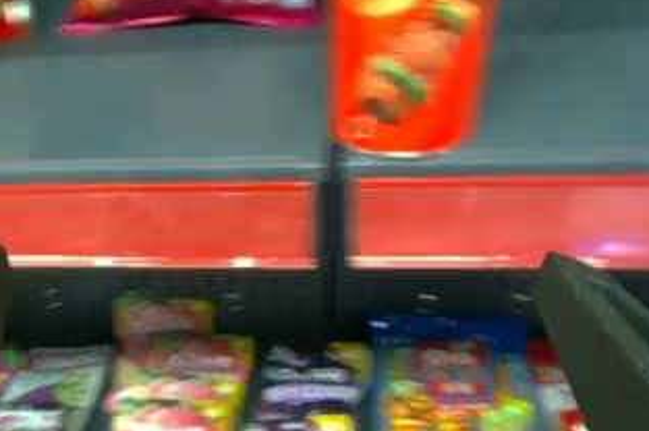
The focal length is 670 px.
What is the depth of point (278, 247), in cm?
30.2
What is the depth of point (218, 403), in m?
0.670
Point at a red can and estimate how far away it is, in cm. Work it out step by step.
Pixel: (415, 44)
Opposite edges: (334, 37), (490, 37)
Span in the image = 490 - 334 = 156 px
Actual span ≈ 6.3 cm
Depth = focal length × actual span / span in the image = 670 × 6.3 / 156 = 27.1 cm
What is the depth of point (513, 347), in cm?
69.8
